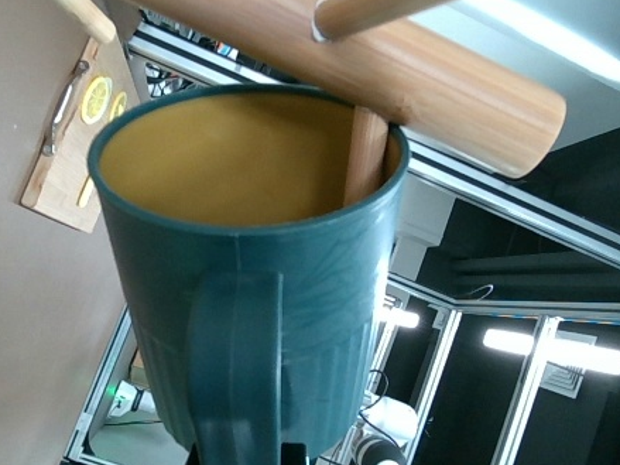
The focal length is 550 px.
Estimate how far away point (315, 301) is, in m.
0.118
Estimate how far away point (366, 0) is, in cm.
12.4
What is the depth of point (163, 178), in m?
0.155
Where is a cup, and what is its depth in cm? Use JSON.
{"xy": [252, 273], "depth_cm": 11.0}
